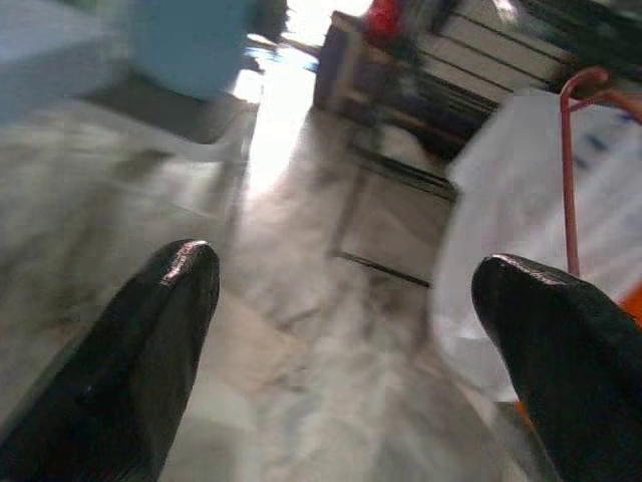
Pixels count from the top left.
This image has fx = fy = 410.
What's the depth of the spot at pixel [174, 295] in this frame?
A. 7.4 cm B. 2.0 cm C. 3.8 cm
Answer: A
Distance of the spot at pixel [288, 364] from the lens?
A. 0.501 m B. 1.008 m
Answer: B
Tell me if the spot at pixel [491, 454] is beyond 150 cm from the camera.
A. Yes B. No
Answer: B
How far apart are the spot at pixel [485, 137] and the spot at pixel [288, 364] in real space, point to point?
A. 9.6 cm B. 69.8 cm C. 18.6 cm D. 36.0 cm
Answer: B
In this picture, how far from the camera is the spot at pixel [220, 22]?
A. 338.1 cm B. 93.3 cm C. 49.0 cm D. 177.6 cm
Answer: B
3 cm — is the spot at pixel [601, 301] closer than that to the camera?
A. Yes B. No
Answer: B
